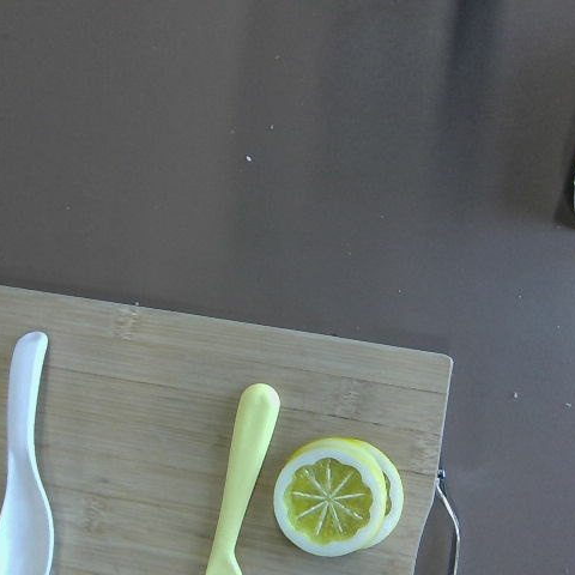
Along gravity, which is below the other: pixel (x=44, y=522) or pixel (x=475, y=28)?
pixel (x=475, y=28)
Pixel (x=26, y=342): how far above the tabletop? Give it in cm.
2.6
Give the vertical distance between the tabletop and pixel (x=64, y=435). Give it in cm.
1.8
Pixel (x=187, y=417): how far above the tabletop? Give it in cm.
1.7
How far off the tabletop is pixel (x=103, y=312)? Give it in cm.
1.7
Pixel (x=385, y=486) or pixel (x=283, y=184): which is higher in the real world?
pixel (x=385, y=486)
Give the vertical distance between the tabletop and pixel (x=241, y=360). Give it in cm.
1.6
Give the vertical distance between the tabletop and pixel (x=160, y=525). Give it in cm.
1.8
